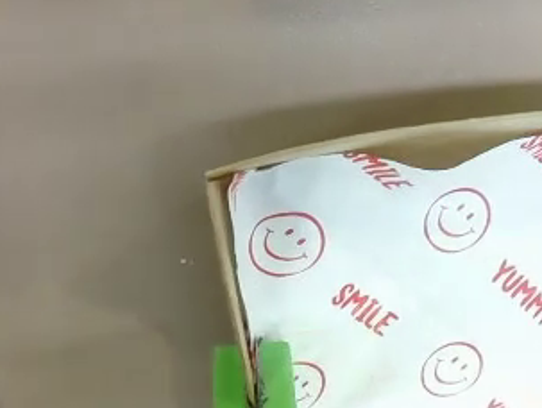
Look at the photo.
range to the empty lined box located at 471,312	16.4 cm
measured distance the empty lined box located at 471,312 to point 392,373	2.6 cm
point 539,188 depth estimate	15.4 cm
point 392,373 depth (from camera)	16.8 cm
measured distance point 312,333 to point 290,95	5.9 cm
